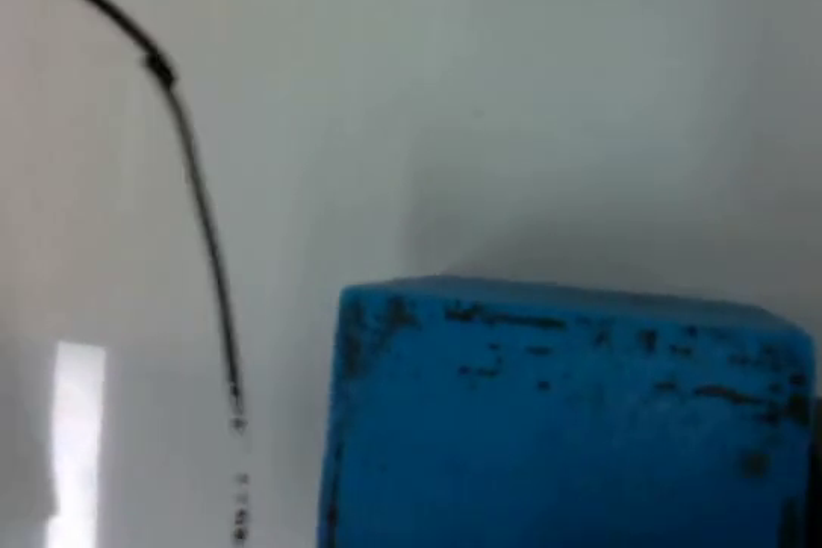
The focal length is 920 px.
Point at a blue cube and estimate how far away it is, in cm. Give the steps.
Pixel: (559, 415)
Edges: (329, 414), (812, 414)
Size in pixels = 812 - 329 = 483 px
Actual size ~ 5.4 cm
Distance = focal length * actual size / size in pixels = 920 * 5.4 / 483 = 10.3 cm
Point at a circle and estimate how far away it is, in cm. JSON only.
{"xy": [189, 158], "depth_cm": 16.7}
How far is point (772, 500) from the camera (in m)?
0.098
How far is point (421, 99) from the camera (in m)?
0.160
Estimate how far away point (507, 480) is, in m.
0.103
